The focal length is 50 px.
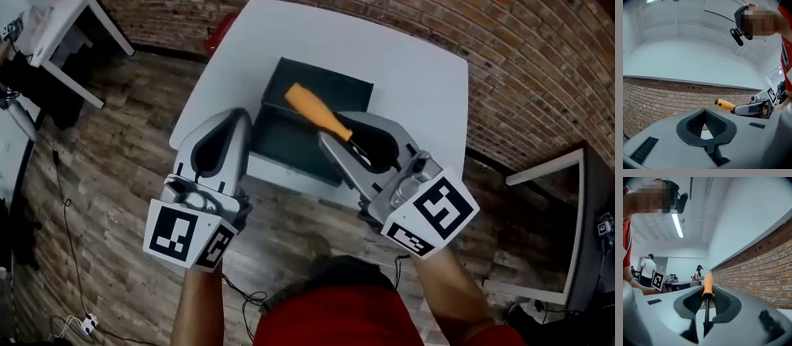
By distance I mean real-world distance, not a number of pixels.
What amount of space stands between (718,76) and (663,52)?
127.1cm

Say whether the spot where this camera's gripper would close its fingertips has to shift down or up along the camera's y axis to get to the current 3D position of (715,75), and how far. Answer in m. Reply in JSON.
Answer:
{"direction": "up", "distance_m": 0.216}

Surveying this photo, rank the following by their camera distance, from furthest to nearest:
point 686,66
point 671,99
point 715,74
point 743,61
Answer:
point 743,61 → point 715,74 → point 686,66 → point 671,99

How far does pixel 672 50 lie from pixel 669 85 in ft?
2.626

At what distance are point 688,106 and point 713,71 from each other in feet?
2.434

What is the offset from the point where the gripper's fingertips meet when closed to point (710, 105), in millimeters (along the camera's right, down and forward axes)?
(57, 287, 663)

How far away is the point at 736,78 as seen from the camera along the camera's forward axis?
1.039 m

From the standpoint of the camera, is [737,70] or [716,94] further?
[737,70]

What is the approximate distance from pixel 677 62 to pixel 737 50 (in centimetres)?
201.5

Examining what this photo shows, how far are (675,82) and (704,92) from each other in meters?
0.511

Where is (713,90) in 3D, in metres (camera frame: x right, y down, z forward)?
(0.098, 0.116, 0.889)

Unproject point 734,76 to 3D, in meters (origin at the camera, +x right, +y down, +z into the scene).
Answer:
(0.607, -0.181, 1.052)

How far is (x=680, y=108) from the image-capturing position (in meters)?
0.615

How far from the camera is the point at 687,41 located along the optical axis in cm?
113.4

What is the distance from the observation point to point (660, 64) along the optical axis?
2.057ft

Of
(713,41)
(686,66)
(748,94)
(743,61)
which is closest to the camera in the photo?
(686,66)

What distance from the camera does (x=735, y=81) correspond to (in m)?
0.989

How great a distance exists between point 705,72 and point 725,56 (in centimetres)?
93.1

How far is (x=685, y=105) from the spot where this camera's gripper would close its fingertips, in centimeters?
68.1

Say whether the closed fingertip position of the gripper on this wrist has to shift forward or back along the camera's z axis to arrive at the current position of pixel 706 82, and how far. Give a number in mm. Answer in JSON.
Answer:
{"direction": "forward", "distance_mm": 656}

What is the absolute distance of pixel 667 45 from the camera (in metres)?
0.855

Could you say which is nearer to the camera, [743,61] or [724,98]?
[724,98]

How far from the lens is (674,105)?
23.64 inches

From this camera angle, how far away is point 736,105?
91.6 cm

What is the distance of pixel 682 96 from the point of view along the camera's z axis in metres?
0.693

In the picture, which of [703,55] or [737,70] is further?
[737,70]

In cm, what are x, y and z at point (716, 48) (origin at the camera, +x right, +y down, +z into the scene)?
(29.8, -112.6, 136.6)
